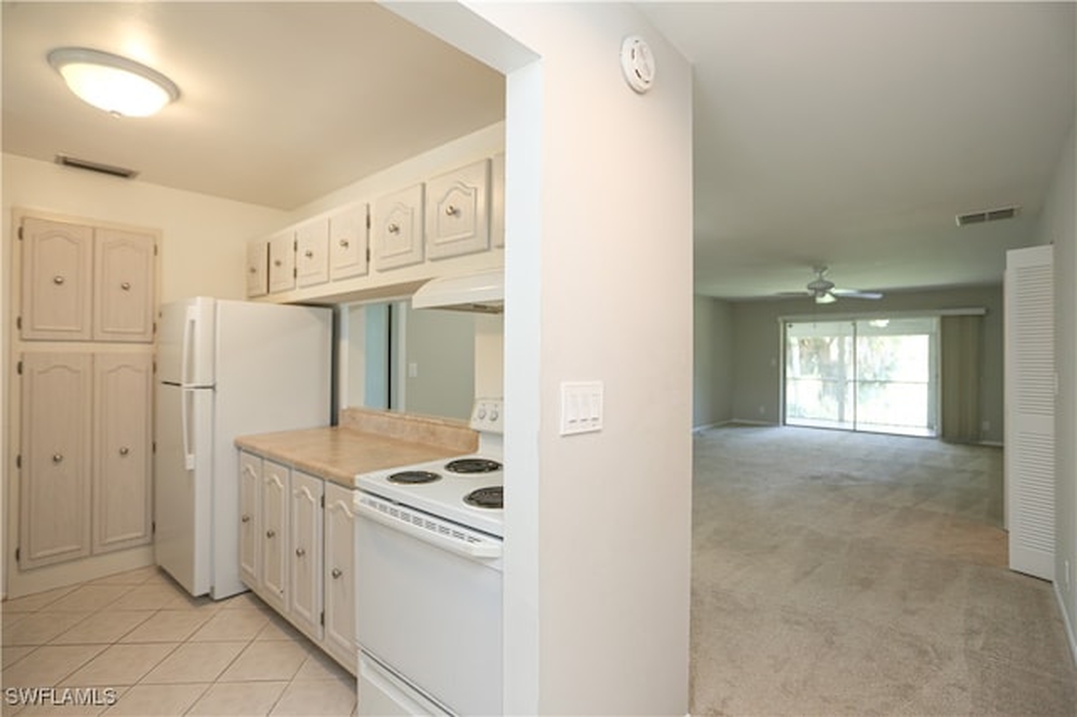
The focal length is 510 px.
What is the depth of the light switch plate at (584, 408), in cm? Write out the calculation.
Edges: (580, 381), (580, 434)
Real size ≈ 13.7 cm
Size in pixels = 434 - 381 = 53 px
Distance from the camera = focal length * real size / size in pixels = 510 * 13.7 / 53 = 131.8 cm
